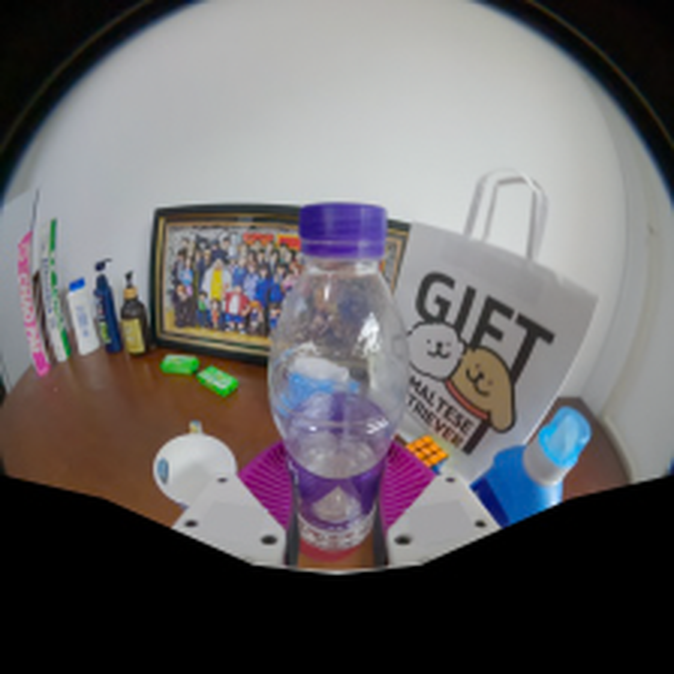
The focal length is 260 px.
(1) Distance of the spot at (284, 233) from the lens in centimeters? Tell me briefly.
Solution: Roughly 50.6 centimetres.
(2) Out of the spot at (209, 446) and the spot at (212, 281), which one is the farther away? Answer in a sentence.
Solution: My answer is the spot at (212, 281).
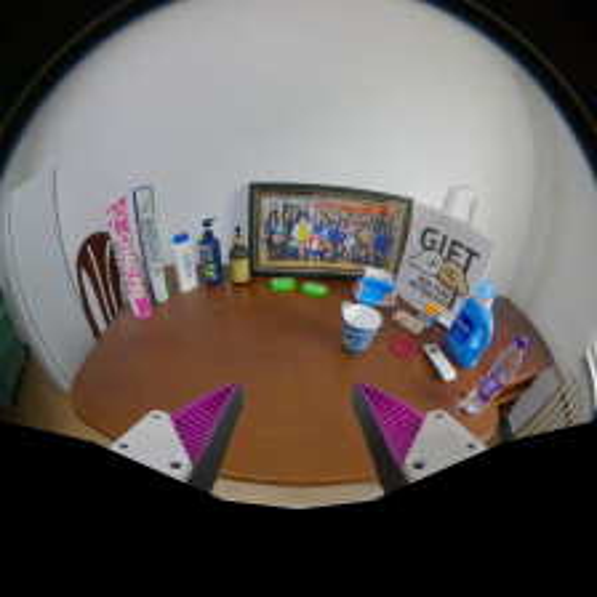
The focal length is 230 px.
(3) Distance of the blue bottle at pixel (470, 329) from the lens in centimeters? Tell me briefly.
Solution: Roughly 50.5 centimetres.
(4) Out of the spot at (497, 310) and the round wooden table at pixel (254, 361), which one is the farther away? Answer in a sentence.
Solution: My answer is the spot at (497, 310).
